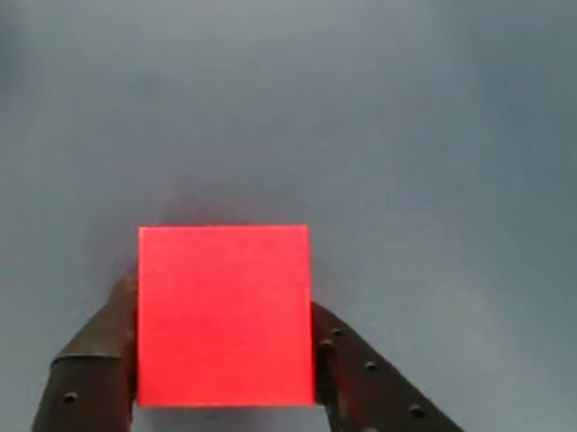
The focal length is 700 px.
Identify whichever of the red cube at pixel (224, 284) and pixel (238, 97) lies farther from the camera.
Answer:
Pixel (238, 97).
Identify whichever of pixel (67, 258) and pixel (561, 9) lies farther from the camera.
Answer:
Pixel (561, 9).
How far does the camera sit from pixel (95, 286)? Roughly is fine. Spell it out.
Answer:
One hundred sixty-seven millimetres.
depth from camera for pixel (491, 336)
Roughly is fine. Spell it out.
Answer:
One hundred seventy-eight millimetres.
Give me the range from the camera to pixel (218, 191). Roughly is fine. Spell it out.
Answer:
One hundred seventy-five millimetres.
the camera and pixel (380, 332) more than 290 millimetres apart? Yes or no?
Answer:
No.
What distance separates the red cube at pixel (224, 284) from pixel (238, 97)? Roughly is fine. Spell it out.
Answer:
Sixty-five millimetres.
